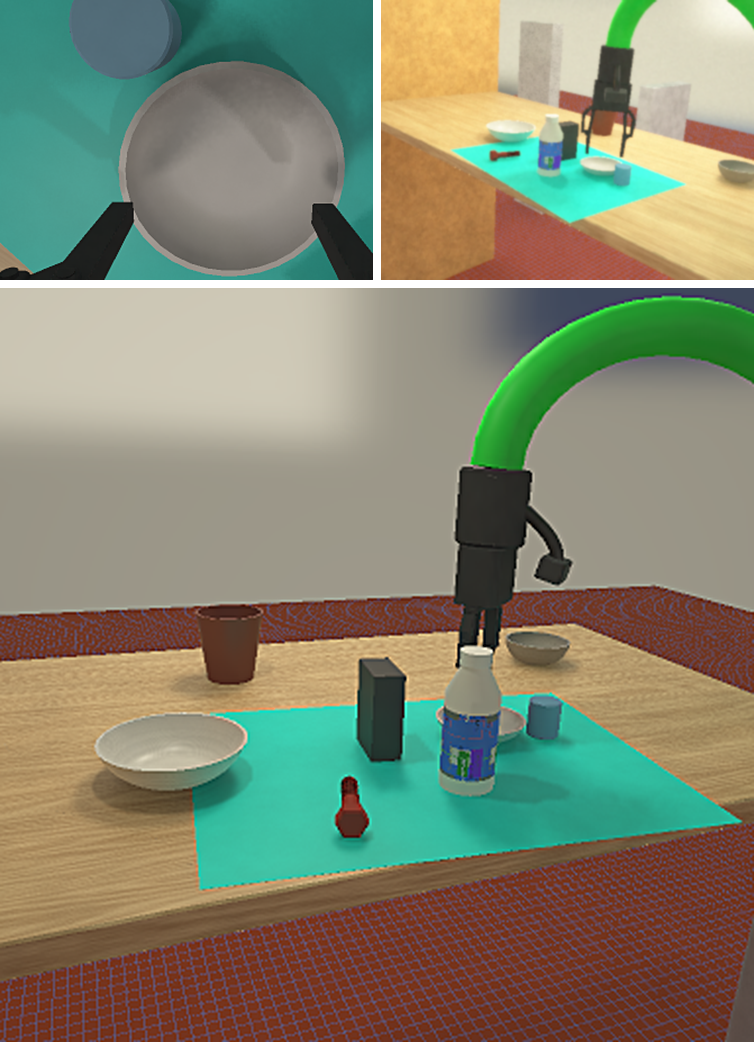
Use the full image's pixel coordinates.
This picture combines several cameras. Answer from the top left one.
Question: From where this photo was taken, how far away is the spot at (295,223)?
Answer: Around 7.2 in

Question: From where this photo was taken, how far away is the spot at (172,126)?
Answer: Around 7.1 in

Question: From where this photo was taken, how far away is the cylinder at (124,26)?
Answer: Around 5.4 in

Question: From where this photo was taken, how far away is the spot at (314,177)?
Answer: Around 7.0 in

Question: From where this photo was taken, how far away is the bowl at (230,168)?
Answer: Around 7.4 in

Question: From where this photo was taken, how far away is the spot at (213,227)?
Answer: Around 7.6 in

